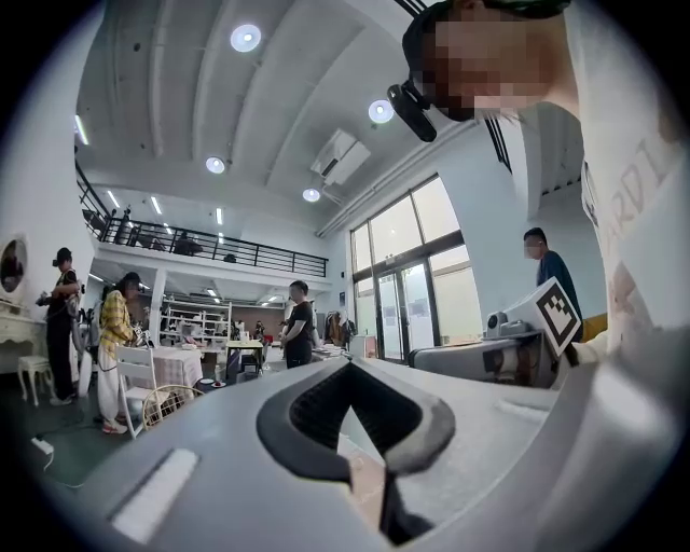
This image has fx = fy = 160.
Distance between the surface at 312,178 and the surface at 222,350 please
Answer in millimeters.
Just about 5584 mm.
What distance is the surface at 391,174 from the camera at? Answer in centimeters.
Roughly 355 cm from the viewpoint.
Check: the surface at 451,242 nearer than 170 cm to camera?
No.
